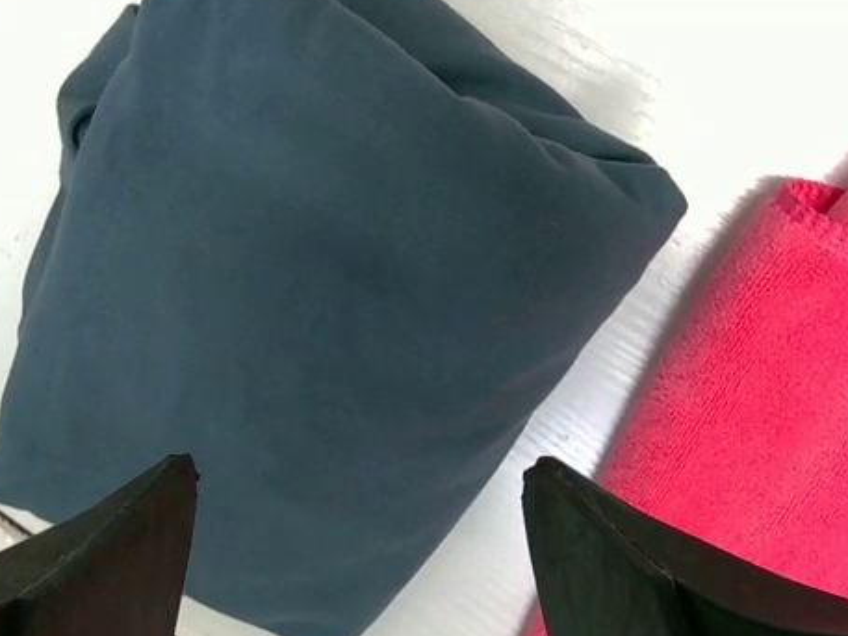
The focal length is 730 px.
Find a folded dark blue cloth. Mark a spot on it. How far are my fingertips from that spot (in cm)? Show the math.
Where the fingertips would meet: at (357, 473), depth ≈ 14.9 cm
Folded dark blue cloth: at (321, 284), depth ≈ 20.2 cm
Ahead = object depth - fingertip depth = 20.2 - 14.9 = 5.3 cm
Right of the fingertips ≈ -1.1 cm
Down from the fingertips ≈ -4.4 cm
Total distance = √(ahead² + right² + down²) = √(5.3² + (-1.1)² + (-4.4)²) = 7.0 cm
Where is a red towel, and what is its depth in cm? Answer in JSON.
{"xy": [804, 470], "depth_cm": 21.2}
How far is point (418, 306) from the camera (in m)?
0.199
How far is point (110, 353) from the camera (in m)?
0.220
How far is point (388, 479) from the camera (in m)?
0.233
